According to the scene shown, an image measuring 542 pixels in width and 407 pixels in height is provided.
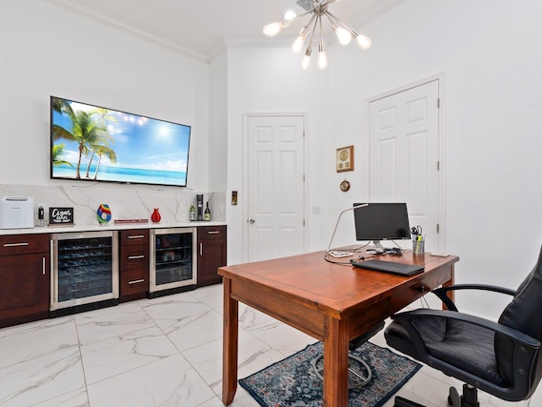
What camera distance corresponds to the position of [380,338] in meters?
2.35

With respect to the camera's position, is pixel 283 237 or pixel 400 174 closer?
pixel 400 174

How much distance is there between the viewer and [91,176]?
333 centimetres

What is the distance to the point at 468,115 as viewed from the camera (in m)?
2.60

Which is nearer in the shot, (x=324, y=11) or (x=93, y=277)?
(x=324, y=11)

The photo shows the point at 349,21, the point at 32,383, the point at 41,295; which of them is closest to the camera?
the point at 32,383

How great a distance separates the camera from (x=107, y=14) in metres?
3.47

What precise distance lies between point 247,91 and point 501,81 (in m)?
2.93

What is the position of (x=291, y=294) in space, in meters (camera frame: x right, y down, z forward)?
(0.08, 0.39, 1.15)

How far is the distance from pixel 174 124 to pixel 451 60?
351 centimetres

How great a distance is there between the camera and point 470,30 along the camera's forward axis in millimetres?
2609

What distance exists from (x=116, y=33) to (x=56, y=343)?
3.79m

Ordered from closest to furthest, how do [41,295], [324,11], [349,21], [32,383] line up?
[32,383] → [324,11] → [41,295] → [349,21]

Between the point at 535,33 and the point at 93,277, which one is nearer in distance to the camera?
the point at 535,33

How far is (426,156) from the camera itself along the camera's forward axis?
2.91 meters

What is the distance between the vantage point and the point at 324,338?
3.49 feet

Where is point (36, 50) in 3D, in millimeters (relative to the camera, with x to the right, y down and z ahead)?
(-2728, -1783, 3073)

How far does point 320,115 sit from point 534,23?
223 cm

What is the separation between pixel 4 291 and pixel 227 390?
7.70 ft

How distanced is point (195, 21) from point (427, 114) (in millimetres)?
3181

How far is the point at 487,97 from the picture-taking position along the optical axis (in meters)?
2.48

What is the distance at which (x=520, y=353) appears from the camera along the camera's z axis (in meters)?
1.01

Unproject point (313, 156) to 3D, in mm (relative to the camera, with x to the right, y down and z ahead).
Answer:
(623, -683, 3937)
